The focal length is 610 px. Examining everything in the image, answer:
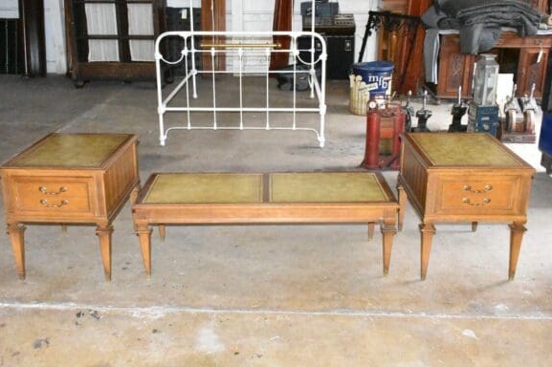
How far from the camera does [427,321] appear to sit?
2711mm

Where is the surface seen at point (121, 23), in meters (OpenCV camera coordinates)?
(-2.09, -2.16, 8.23)

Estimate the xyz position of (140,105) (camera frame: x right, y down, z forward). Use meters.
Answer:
(-1.62, -0.93, 7.26)

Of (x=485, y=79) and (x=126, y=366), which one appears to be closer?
(x=126, y=366)

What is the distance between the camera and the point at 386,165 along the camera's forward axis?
4802 mm

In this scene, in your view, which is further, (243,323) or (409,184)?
(409,184)

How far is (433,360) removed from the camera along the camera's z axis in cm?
244

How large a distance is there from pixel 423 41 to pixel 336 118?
6.25 feet

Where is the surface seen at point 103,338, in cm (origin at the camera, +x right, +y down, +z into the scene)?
(-73, 66, 259)

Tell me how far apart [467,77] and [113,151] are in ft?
17.6

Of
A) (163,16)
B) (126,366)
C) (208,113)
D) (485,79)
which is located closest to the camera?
(126,366)

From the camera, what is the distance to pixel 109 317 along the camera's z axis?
9.00 ft

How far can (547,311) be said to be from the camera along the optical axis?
280 cm

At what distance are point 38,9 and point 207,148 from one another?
510cm

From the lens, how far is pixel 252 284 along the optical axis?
305cm

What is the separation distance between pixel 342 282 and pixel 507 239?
3.80ft

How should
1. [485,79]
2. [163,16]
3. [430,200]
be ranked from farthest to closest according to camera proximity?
[163,16] > [485,79] > [430,200]

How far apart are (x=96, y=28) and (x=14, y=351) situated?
6554 mm

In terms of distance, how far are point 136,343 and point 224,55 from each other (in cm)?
724

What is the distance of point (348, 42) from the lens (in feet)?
28.5

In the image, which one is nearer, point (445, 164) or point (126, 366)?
point (126, 366)

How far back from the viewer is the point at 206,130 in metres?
6.07

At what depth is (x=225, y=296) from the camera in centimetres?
293
